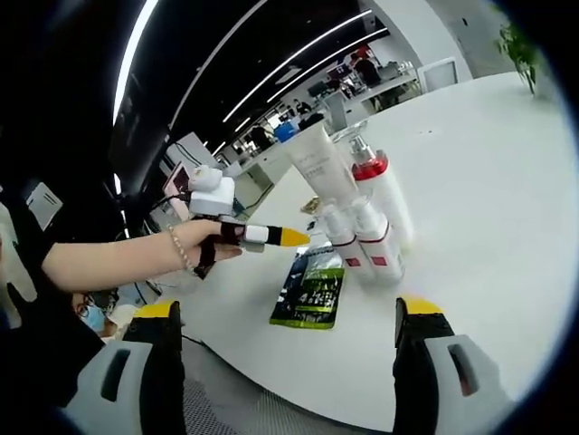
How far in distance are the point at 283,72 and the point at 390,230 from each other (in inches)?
228.99

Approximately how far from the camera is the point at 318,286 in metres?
0.27

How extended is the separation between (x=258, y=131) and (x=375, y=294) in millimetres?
4800

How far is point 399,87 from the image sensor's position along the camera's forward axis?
209.3 centimetres

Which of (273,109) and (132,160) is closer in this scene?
(132,160)

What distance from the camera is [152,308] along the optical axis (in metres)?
0.08

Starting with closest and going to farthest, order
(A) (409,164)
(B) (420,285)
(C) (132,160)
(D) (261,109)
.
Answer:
(B) (420,285) < (A) (409,164) < (C) (132,160) < (D) (261,109)

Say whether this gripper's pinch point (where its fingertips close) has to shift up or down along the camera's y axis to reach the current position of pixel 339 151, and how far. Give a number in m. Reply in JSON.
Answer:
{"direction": "up", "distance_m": 0.123}

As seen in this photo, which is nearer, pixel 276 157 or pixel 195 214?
pixel 195 214

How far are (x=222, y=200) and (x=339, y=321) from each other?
0.23m

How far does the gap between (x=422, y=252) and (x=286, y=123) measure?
3023 millimetres

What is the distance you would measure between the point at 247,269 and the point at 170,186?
655mm

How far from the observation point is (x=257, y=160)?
329.6 cm

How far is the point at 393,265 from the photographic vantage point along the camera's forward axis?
0.566 ft

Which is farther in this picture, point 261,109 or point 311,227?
point 261,109

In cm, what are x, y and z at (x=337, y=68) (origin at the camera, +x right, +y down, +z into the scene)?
(132.9, -389.5, 372.9)

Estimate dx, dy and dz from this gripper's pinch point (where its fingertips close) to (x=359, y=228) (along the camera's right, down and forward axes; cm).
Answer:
(5.5, -4.6, 3.7)

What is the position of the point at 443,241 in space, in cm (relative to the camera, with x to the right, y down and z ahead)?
(19.7, 2.9, 17.9)

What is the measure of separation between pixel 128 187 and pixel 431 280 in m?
1.23

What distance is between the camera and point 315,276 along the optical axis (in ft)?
0.94

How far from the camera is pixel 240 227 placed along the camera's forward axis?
0.26 metres

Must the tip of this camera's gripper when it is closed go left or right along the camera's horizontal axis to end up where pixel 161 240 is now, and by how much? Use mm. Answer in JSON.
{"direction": "left", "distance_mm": 172}

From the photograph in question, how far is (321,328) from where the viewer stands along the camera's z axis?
0.687 feet

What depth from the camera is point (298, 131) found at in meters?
2.73

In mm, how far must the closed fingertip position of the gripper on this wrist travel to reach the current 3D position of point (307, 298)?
150

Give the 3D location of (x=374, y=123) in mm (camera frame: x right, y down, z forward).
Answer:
(409, -438, 743)

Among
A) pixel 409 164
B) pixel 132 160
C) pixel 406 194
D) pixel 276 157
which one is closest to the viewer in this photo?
pixel 406 194
